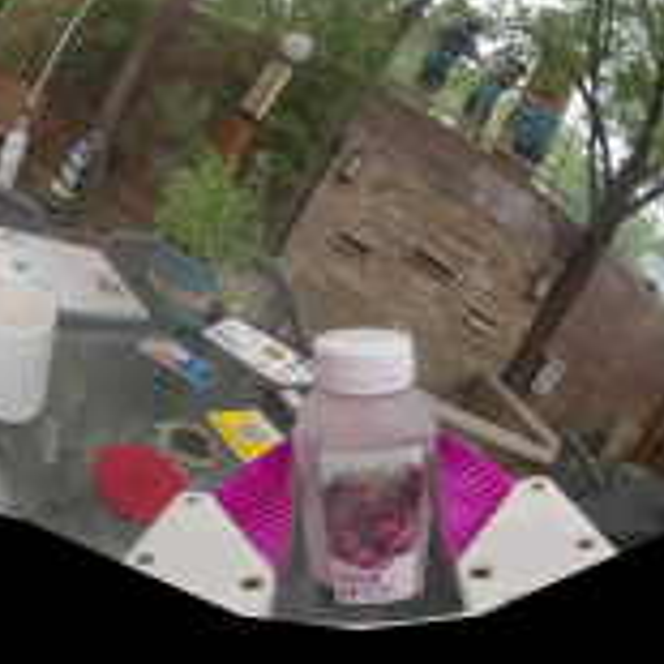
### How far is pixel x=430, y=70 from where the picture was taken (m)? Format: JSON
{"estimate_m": 2.68}

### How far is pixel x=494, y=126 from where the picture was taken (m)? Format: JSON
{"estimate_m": 2.89}

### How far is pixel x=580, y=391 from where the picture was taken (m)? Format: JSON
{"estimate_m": 3.83}

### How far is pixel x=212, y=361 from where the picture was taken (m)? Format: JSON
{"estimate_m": 0.54}

